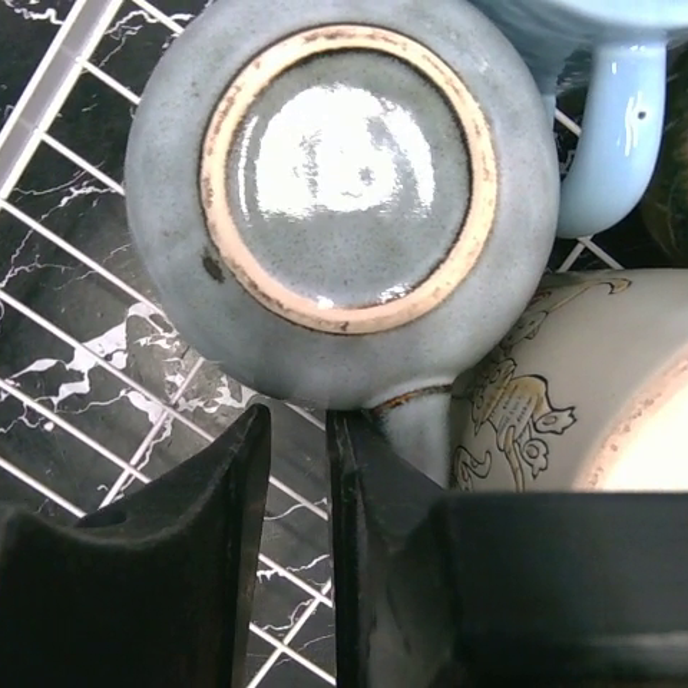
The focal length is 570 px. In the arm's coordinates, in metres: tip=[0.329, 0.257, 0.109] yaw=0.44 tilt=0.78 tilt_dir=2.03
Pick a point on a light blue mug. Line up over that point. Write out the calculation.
Light blue mug: pixel (604, 42)
Spot straight below the gripper: (306, 367)
Offset right in the image ≈ 0.060 m
Offset up in the image ≈ 0.080 m
Image right, in the arm's axes = (cos(yaw), sin(yaw)) = (cos(0.44), sin(0.44)) = (0.905, 0.426)
Image up, in the arm's axes = (-sin(yaw), cos(yaw)) = (-0.426, 0.905)
Move = offset right × image right + offset up × image up = 0.060 × (0.905, 0.426) + 0.080 × (-0.426, 0.905) = (0.020, 0.098) m
New position = tip + move = (0.329, 0.257) + (0.020, 0.098) = (0.349, 0.355) m
Distance to move = √(0.020² + 0.098²) = 0.100 m
Lined up before moving (within 0.02 m)? 0.100 ≥ 0.02, so no
